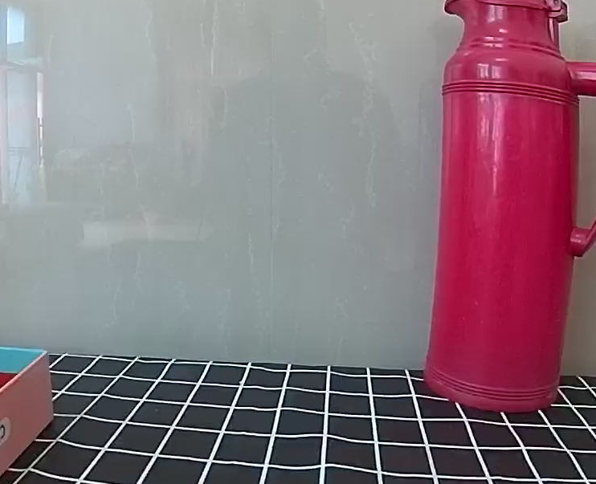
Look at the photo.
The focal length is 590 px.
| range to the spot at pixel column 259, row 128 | 60.5 cm. |
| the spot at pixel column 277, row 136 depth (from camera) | 60.4 cm. |
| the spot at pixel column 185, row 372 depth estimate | 55.7 cm. |
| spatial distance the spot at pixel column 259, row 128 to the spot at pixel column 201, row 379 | 25.8 cm. |
